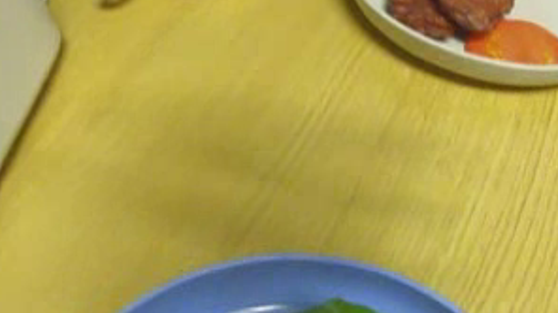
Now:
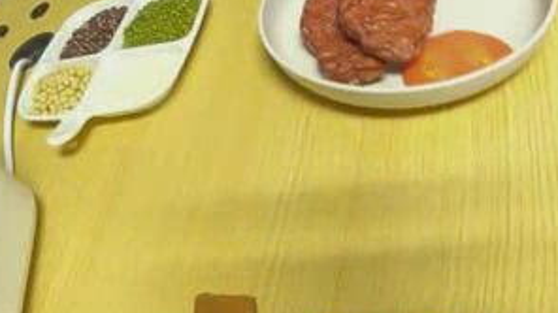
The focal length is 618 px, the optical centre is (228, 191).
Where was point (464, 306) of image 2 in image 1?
[451, 274]
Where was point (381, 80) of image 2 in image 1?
[445, 39]
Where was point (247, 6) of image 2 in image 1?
out of view
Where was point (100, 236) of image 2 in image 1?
[112, 100]
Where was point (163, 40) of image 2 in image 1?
out of view
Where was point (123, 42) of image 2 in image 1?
out of view
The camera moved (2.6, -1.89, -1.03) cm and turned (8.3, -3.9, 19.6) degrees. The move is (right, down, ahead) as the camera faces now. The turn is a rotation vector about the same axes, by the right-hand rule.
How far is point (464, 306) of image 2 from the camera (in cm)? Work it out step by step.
In image 1: (451, 274)
Lens distortion: too large to triangulate
Estimated depth ≈ 25.7 cm
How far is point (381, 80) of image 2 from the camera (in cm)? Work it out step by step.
In image 1: (445, 39)
Lens distortion: too large to triangulate
Estimated depth ≈ 36.0 cm
